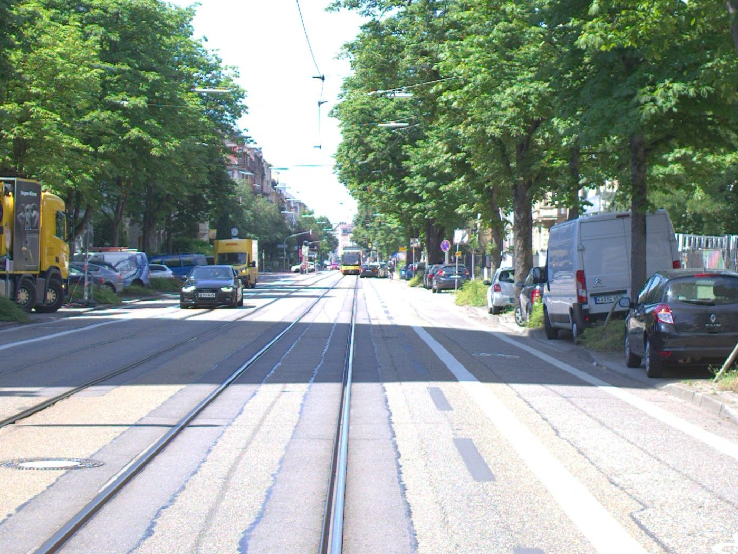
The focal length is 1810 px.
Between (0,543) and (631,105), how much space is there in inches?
843

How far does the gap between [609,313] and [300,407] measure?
1661cm

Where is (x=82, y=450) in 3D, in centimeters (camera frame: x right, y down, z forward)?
(-222, 133, 1397)

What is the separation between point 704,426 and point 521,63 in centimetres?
2467

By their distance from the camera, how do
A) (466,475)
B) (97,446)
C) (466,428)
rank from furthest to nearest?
(466,428) → (97,446) → (466,475)

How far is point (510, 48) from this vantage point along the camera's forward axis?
48.8m

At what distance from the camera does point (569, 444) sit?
1530 centimetres

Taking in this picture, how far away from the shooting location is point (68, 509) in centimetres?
1092

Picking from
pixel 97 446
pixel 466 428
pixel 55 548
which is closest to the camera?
pixel 55 548

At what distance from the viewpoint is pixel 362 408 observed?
1848 centimetres

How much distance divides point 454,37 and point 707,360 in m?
26.0

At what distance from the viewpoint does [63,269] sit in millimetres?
53578

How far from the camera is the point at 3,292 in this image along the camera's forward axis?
4570cm

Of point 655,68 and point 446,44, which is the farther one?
point 446,44

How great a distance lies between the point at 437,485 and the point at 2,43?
32.0m

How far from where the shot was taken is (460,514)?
1080 centimetres

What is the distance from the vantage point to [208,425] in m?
16.3

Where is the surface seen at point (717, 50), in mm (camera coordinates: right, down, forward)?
(5748, -3712, 29830)

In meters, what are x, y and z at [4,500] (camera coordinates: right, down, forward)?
(-2.26, 1.37, 11.20)

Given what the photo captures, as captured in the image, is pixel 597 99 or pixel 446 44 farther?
pixel 446 44

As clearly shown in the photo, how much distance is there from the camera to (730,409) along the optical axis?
63.7 feet

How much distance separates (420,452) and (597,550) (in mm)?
4655

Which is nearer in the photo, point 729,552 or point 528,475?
point 729,552
